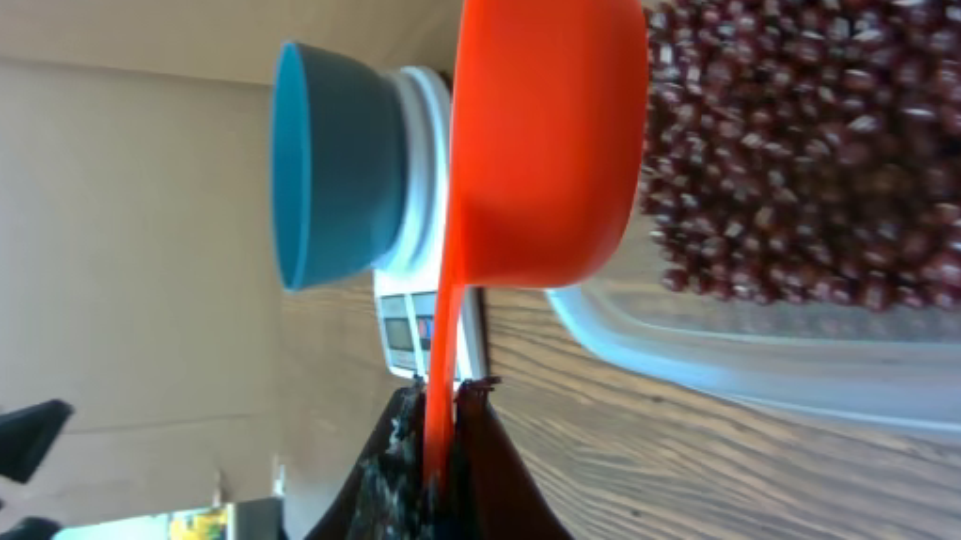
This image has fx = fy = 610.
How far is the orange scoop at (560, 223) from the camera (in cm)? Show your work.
Physical size ≈ 2.9 cm
Edges: (448, 214), (623, 229)
Apparent size = sqrt((623 - 448)^2 + (229 - 214)^2) = 176 px
Depth = focal length * physical size / apparent size = 610 * 2.9 / 176 = 10.1 cm
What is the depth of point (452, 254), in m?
0.094
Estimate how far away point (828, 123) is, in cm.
14.3
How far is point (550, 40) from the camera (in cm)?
9.4
